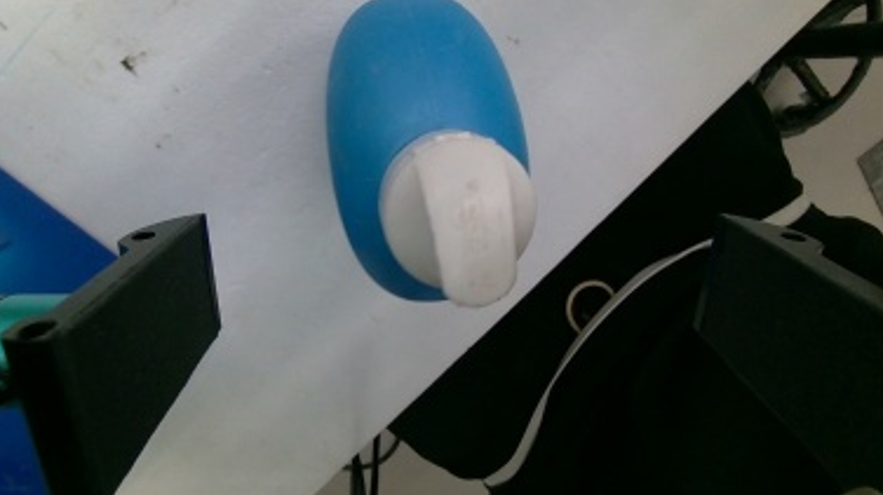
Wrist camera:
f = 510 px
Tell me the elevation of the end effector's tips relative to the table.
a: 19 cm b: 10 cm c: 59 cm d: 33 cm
a: 19 cm
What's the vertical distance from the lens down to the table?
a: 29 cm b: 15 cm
a: 29 cm
